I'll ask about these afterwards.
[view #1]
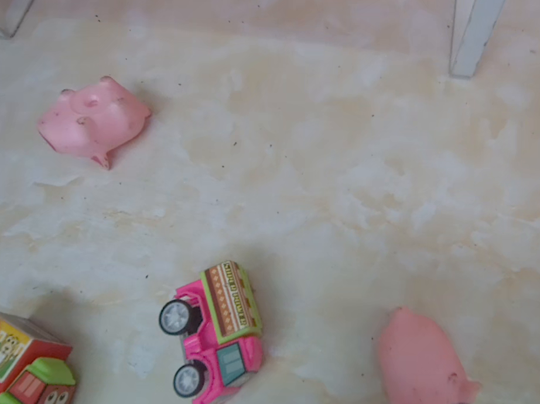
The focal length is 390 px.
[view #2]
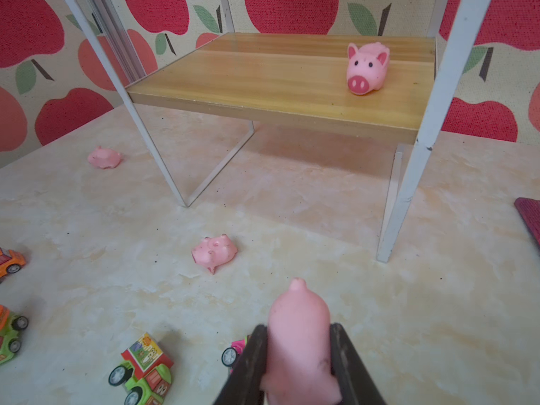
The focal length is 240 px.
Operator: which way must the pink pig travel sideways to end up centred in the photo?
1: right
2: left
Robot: 2
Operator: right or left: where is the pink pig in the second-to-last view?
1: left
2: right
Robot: 1
